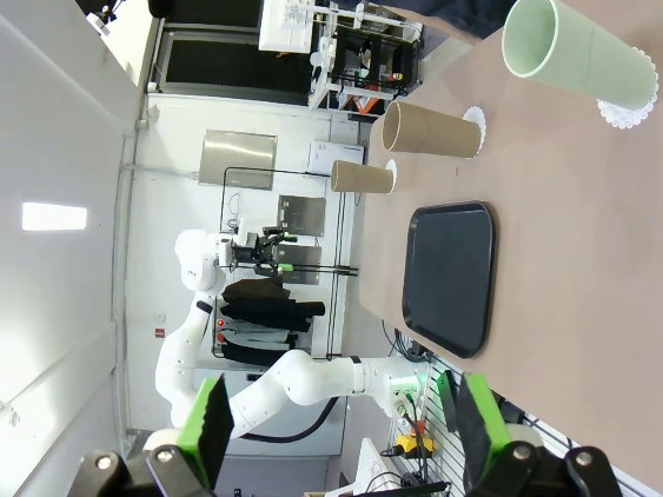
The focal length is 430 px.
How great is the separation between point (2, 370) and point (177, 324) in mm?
2653

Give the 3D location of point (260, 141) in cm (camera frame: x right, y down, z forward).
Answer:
(-79.1, -120.6, 461.1)

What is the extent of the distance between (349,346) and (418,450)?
3681 millimetres

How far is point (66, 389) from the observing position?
9.429 feet

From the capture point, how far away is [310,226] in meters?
4.736

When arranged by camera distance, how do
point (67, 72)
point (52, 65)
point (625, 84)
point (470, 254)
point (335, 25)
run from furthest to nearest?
point (335, 25) → point (67, 72) → point (52, 65) → point (470, 254) → point (625, 84)

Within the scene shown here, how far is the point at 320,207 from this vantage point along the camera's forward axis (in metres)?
4.743

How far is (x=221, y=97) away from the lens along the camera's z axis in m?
4.560

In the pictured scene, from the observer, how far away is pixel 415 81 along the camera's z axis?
3.272 metres

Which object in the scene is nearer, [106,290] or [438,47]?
[438,47]

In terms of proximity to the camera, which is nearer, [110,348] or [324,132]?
[110,348]

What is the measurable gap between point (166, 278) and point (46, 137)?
242.0cm

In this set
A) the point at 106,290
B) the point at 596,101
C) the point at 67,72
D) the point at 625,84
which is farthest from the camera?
the point at 106,290

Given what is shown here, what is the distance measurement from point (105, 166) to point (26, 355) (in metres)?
2.078

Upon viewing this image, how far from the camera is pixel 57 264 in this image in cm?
278.6

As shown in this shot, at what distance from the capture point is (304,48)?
10.534ft

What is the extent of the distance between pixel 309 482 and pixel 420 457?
486.2 centimetres

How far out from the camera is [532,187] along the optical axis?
0.550m

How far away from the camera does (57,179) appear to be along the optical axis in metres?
2.672

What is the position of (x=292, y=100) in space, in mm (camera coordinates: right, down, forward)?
(-444, -1724, 4696)

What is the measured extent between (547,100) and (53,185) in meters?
3.166

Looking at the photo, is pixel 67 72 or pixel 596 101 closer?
pixel 596 101

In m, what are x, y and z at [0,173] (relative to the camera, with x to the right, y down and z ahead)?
(-1.923, -0.459, 1.889)
